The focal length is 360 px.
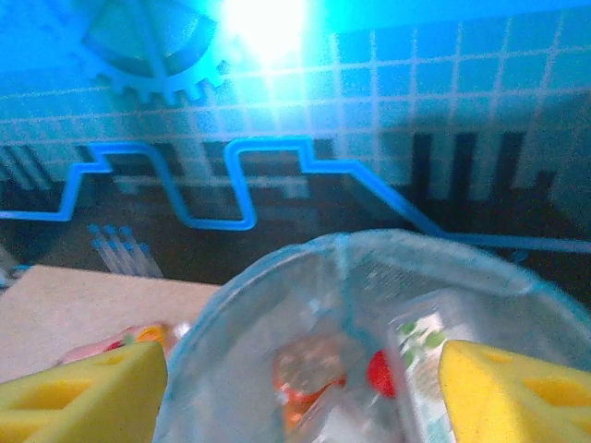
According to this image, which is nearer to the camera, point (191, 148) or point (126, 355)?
point (126, 355)

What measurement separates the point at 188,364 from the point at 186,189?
0.344 metres

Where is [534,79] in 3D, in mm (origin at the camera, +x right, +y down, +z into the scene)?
(212, -130, 319)

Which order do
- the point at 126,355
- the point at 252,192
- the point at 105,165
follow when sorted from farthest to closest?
the point at 105,165 → the point at 252,192 → the point at 126,355

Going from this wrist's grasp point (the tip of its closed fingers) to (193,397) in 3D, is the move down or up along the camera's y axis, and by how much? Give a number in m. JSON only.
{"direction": "down", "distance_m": 0.072}

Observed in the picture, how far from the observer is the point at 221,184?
1.655 feet

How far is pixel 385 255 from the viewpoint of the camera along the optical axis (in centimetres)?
28.3

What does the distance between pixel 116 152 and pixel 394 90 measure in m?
0.392

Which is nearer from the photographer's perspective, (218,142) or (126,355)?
(126,355)

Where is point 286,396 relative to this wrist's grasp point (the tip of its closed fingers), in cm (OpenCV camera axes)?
(-1.0, 10.4, 19.9)

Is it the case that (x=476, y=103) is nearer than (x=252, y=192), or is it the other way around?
(x=476, y=103)

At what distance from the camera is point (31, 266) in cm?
82.1

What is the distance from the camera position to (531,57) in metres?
0.309

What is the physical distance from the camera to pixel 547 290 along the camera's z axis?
225 millimetres

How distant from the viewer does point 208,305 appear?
0.265m

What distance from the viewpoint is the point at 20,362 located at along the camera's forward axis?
609mm

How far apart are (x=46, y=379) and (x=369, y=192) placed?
1.340 ft

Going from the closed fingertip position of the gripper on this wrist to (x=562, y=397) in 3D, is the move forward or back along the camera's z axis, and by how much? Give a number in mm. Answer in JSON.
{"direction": "back", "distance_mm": 23}

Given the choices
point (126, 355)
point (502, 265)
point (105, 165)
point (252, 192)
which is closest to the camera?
point (126, 355)

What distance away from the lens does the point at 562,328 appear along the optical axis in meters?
0.213

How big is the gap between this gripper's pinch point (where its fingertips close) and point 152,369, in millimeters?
37

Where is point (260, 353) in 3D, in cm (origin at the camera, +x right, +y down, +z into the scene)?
(-2.9, 10.3, 28.8)

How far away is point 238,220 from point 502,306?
38.1 cm

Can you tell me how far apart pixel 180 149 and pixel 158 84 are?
86 mm

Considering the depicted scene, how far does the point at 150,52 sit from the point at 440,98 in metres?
0.316

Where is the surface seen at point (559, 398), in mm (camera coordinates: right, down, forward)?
(52, 34, 71)

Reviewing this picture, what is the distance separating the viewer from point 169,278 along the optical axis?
0.698 meters
